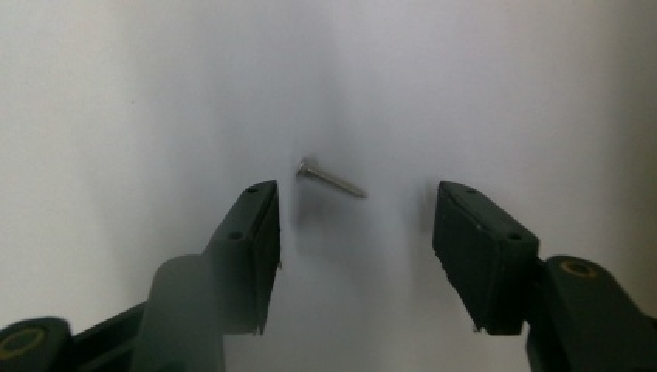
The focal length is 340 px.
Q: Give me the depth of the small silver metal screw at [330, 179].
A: 11.2 cm
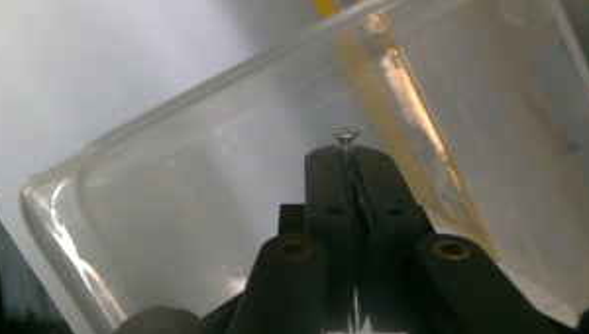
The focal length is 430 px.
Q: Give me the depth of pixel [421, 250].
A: 7.0 cm
